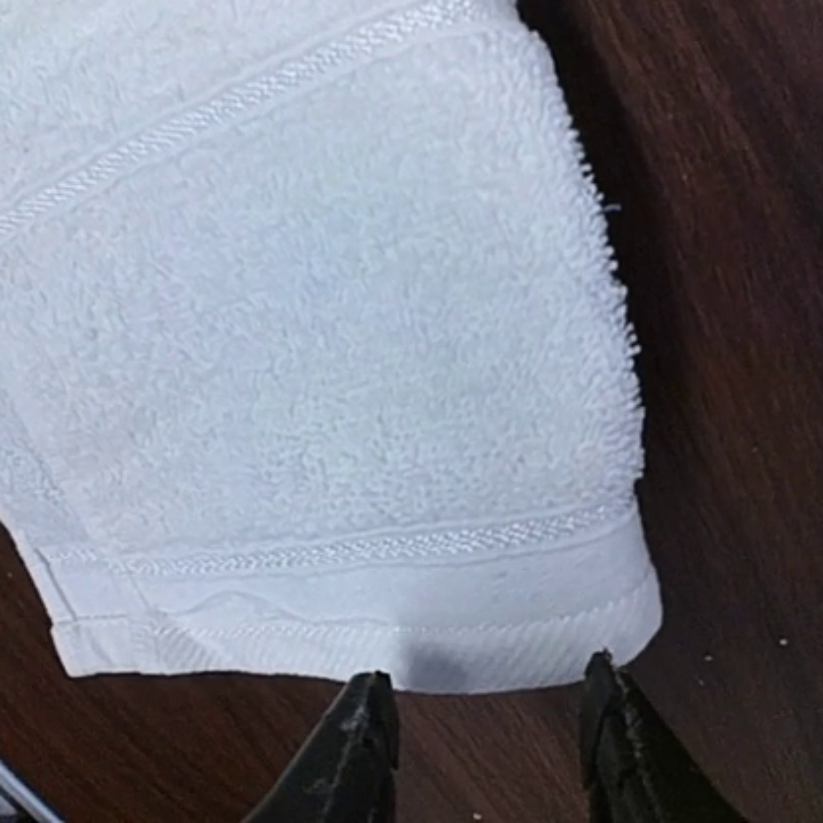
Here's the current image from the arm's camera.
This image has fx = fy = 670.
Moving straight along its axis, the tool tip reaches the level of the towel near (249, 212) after 3.3 cm.
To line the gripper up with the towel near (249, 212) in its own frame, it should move 3.7 cm to the left and 6.7 cm up.
